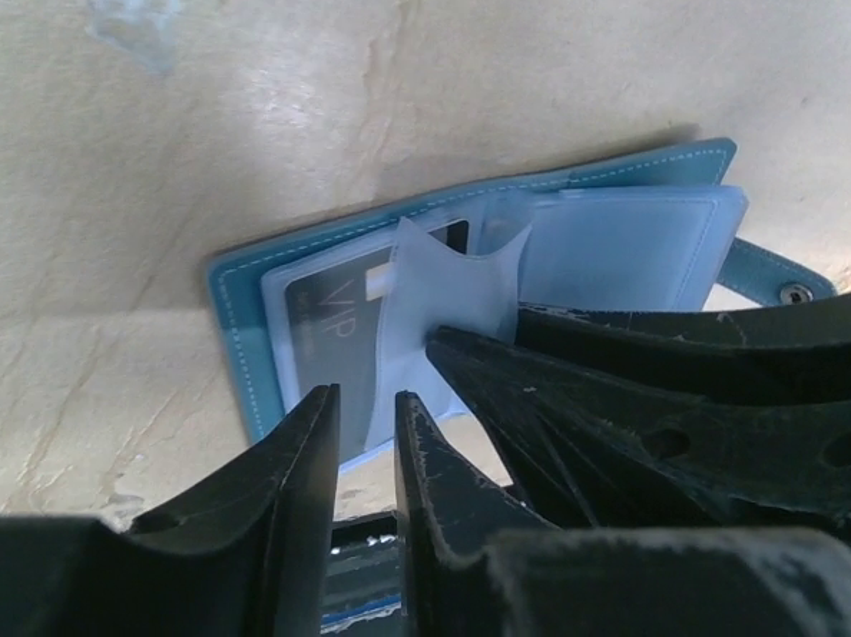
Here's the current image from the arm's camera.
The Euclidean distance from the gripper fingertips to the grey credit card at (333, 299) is 2.9 centimetres.
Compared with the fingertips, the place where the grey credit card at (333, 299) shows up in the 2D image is higher.
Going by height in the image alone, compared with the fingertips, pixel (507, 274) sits higher.
